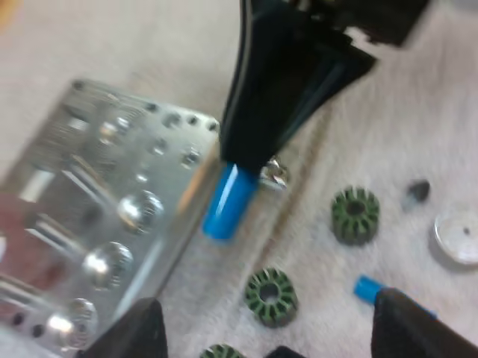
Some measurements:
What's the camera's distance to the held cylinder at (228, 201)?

19.8 cm.

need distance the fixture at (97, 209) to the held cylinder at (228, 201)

22.6 cm.

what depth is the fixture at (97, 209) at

39.0 cm.

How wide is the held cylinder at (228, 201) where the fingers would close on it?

1.5 cm.

